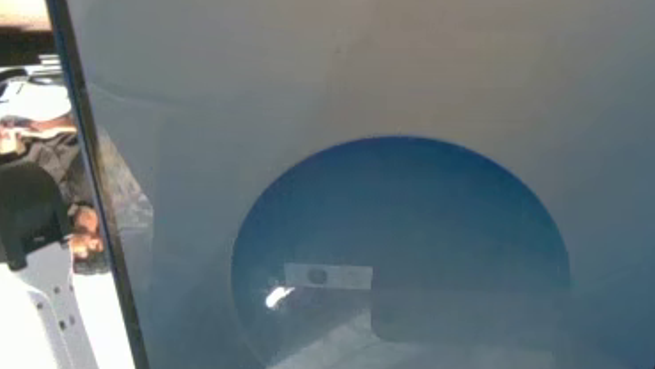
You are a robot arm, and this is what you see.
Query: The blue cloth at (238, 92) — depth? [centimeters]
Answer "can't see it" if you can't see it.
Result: can't see it
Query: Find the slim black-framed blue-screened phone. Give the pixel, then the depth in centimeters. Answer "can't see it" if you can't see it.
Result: (409, 266), 7.2 centimeters
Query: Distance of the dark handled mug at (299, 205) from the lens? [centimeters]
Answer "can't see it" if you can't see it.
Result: can't see it
